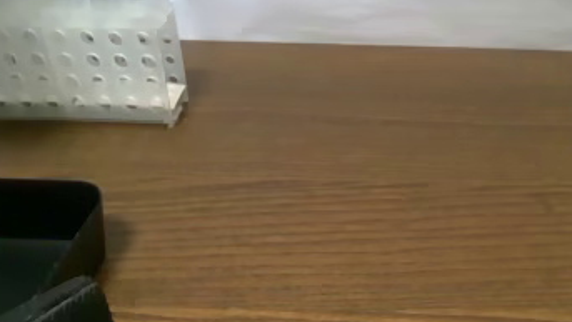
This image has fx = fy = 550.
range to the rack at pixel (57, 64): 47.8 centimeters.
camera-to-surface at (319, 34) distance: 62.1 centimeters.
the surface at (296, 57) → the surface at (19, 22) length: 25.6 centimeters.
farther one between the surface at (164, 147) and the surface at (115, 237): The surface at (164, 147).
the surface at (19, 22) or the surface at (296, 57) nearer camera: The surface at (19, 22).
